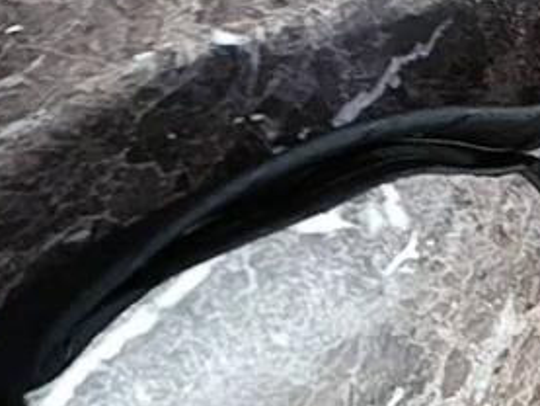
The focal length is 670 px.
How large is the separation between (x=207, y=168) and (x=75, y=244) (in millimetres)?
39

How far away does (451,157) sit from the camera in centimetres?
21.0

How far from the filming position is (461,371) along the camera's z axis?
8.85 inches

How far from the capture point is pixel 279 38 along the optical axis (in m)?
0.178

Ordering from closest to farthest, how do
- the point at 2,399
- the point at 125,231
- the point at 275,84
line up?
the point at 2,399 < the point at 125,231 < the point at 275,84

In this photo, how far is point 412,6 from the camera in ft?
0.676

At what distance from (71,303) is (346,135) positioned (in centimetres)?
8.5

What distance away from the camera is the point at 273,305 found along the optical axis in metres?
0.179

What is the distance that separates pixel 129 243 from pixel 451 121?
4.10 inches

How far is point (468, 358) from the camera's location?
0.227m

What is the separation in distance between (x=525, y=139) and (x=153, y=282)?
0.469 ft

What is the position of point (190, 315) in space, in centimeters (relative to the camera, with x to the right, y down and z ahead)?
(-2.0, 2.8, 16.5)

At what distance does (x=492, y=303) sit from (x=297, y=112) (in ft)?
0.354

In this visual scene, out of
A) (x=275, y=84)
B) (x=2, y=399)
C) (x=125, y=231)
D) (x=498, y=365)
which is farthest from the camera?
(x=498, y=365)

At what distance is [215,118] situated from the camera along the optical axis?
0.168 metres

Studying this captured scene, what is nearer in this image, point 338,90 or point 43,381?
point 43,381

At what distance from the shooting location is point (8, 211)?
0.457ft

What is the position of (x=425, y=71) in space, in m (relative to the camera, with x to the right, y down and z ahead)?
(0.050, -0.042, 0.209)

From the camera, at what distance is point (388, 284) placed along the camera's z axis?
0.665ft

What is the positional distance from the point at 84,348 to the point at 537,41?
20.2 centimetres

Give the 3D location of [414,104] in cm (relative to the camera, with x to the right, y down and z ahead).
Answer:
(4.5, -3.1, 20.7)

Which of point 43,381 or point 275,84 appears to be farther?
point 275,84
